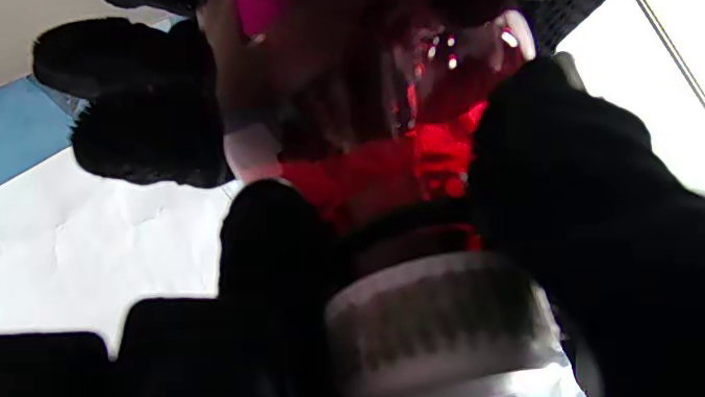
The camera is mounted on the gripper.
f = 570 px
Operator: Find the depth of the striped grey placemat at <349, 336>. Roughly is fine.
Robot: no striped grey placemat in view
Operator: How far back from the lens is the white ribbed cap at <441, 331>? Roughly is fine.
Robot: around 3 inches
